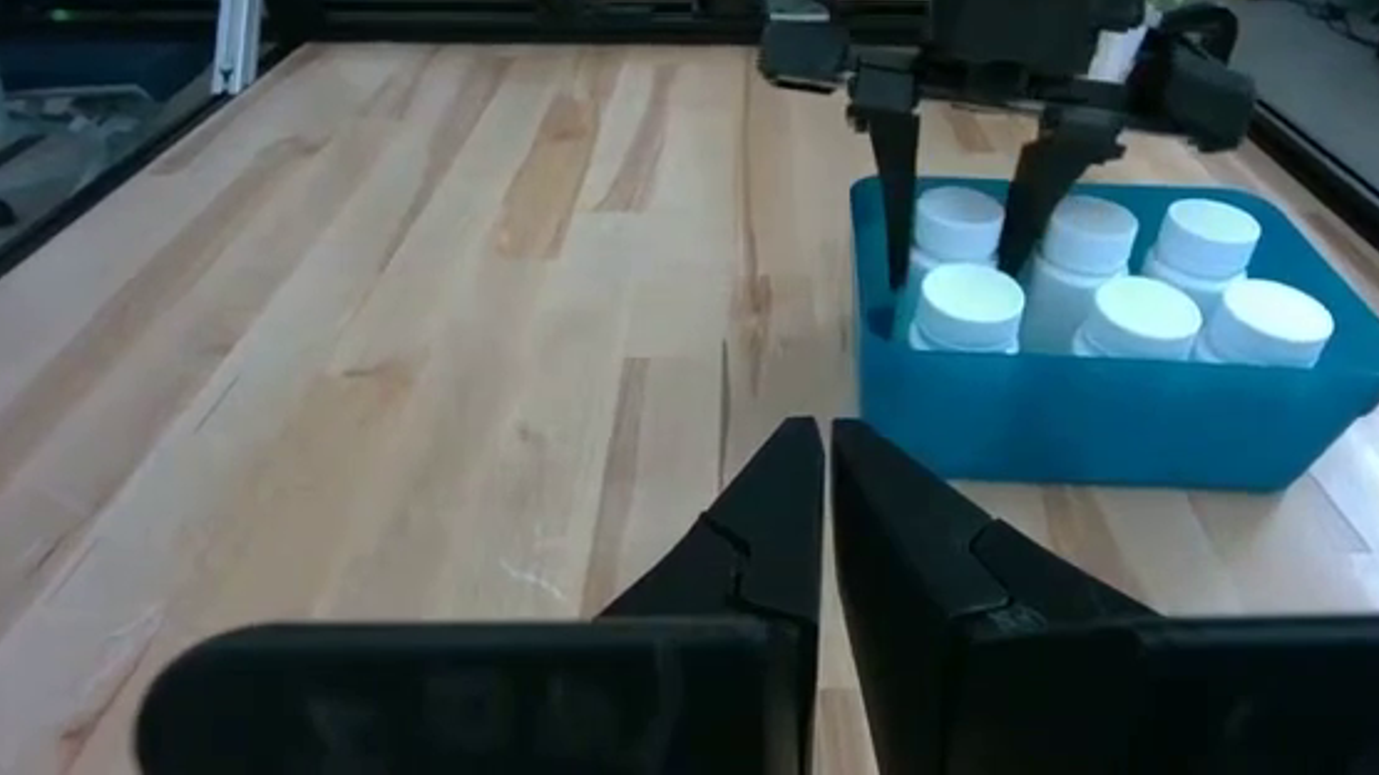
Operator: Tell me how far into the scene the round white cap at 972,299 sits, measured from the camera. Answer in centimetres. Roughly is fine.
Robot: 28 centimetres
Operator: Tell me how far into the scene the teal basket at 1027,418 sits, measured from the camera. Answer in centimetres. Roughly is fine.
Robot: 28 centimetres
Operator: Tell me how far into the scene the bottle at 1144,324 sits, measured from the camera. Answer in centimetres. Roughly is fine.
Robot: 28 centimetres
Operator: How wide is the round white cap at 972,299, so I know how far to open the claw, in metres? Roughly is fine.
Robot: 0.04 metres
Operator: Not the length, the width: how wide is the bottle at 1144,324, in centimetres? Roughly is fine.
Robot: 4 centimetres
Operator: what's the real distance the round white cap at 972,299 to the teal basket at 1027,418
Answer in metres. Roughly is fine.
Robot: 0.05 metres
